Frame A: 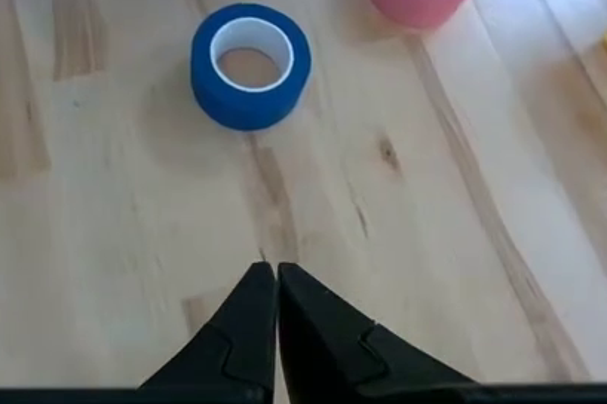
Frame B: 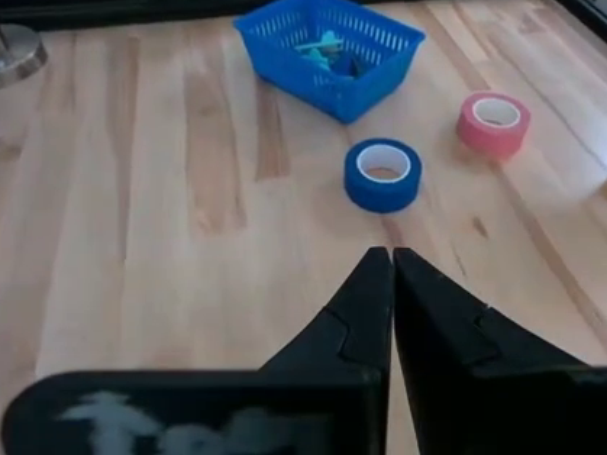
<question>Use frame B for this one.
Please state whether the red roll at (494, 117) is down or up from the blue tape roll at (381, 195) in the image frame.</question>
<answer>up</answer>
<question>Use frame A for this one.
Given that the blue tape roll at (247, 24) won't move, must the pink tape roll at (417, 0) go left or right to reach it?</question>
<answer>left</answer>
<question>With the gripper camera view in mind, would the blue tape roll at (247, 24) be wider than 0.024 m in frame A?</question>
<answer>yep</answer>
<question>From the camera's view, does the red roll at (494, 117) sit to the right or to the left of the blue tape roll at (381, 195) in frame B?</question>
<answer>right</answer>
